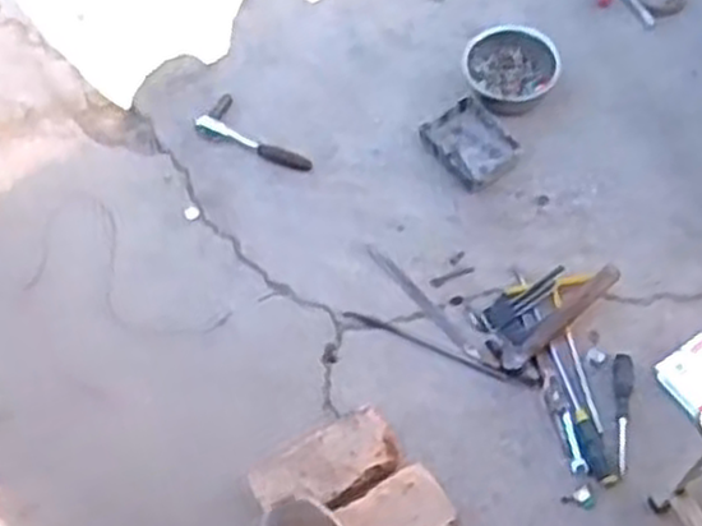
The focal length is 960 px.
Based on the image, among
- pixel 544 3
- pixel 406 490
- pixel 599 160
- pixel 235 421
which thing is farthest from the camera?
pixel 544 3

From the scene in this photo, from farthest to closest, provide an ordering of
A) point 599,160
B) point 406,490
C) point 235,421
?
point 599,160 → point 235,421 → point 406,490

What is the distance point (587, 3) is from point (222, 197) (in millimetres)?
798

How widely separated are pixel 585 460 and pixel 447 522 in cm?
23.7

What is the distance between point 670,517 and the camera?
1.38 metres

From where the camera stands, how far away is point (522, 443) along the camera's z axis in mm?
1432

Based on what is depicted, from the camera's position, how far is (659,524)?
137.5cm

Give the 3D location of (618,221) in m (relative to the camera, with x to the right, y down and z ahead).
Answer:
(0.470, -0.073, 1.671)

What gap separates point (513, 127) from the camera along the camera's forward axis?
69.28 inches

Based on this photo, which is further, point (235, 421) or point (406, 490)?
point (235, 421)

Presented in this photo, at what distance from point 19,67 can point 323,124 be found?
61.6cm

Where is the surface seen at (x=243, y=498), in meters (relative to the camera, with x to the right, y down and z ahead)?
(-0.170, 0.373, 1.507)

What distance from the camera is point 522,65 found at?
5.968ft

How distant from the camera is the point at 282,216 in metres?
1.71

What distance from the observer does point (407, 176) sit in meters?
1.72

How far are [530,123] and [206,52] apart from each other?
0.65m

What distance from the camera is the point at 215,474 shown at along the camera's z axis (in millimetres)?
1524

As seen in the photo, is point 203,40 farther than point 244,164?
Yes

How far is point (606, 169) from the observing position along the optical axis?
1.72m

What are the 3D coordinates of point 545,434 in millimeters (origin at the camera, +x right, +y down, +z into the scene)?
(299, 263, 1443)

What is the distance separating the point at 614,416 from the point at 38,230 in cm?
105.1

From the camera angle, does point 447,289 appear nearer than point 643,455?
No

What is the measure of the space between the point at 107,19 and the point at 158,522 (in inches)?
40.38
